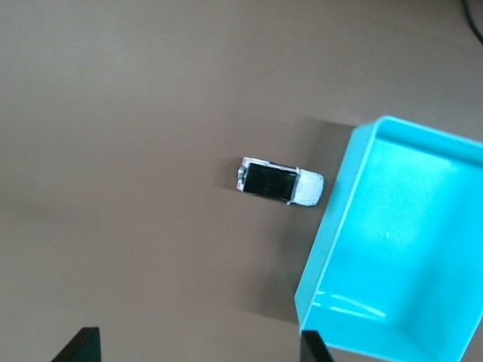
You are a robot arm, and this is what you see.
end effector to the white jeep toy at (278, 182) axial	342 mm
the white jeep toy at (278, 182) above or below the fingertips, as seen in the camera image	above
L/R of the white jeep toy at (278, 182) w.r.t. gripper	right
